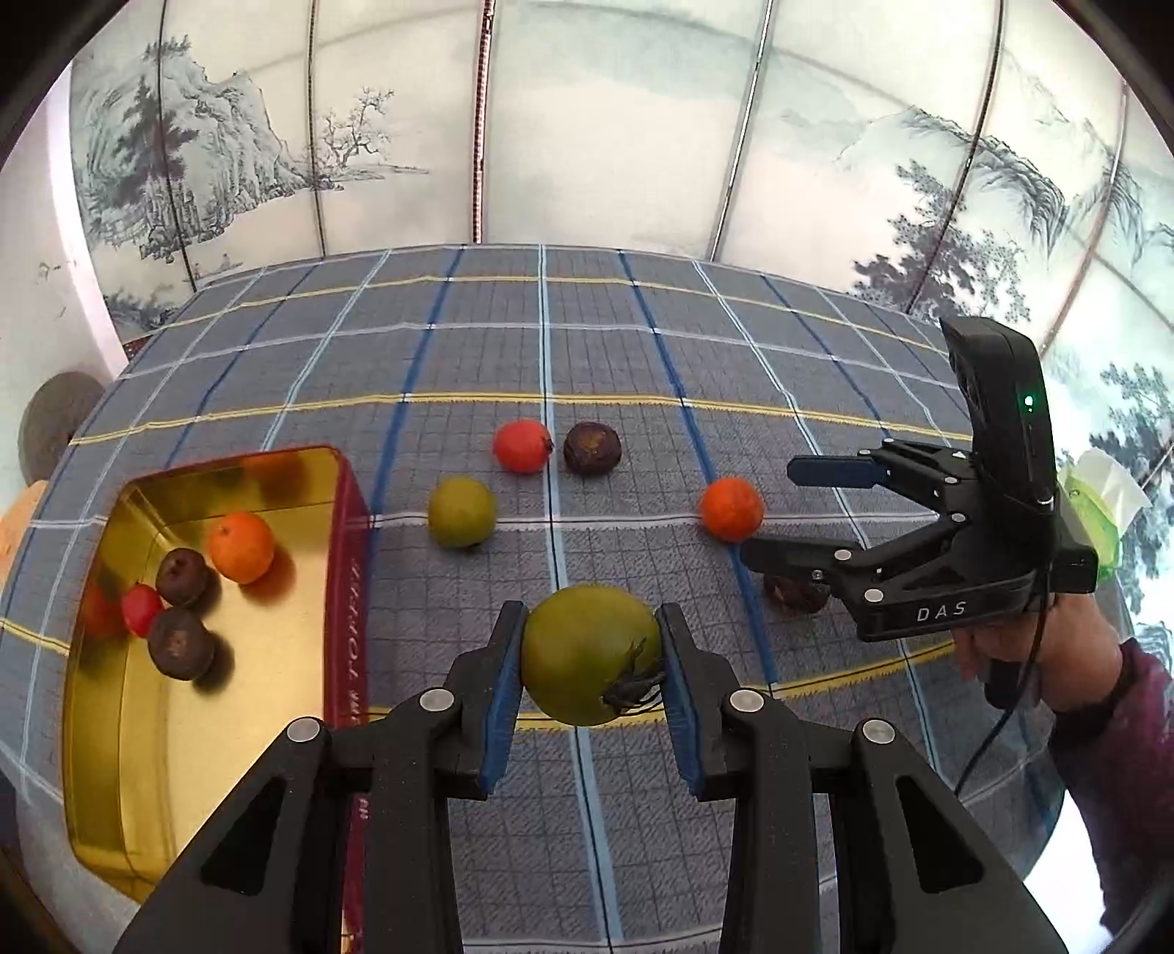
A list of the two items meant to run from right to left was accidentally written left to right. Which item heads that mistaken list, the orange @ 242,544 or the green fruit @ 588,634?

the orange

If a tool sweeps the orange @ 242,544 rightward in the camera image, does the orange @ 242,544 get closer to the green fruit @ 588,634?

yes

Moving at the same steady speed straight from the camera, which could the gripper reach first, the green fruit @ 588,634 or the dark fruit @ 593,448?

the green fruit

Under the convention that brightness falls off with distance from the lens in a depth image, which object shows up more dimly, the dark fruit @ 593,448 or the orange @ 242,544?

the dark fruit

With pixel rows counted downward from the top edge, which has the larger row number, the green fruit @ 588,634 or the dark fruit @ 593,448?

the green fruit

